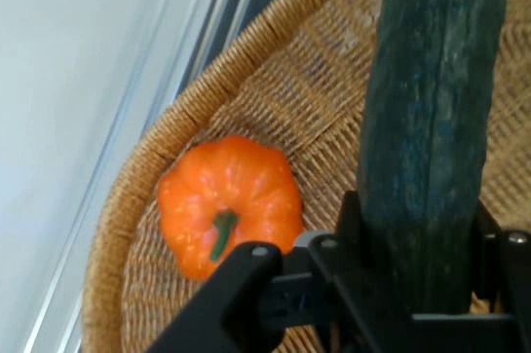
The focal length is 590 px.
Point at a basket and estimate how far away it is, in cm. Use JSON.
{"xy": [327, 61], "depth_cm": 33.9}
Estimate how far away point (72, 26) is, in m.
0.457
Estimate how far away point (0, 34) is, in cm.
41.8
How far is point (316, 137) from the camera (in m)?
0.350
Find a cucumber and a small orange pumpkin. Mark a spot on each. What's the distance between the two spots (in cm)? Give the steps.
Cucumber: at (439, 80), depth: about 13.9 cm
Small orange pumpkin: at (230, 202), depth: about 30.9 cm
Gap across the image: about 8.7 cm
Depth gap = 30.9 - 13.9 = 17.0 cm
Total distance = sqrt(gap across the image^2 + depth gap^2) = sqrt(8.7^2 + 17.0^2) = 19.1 cm
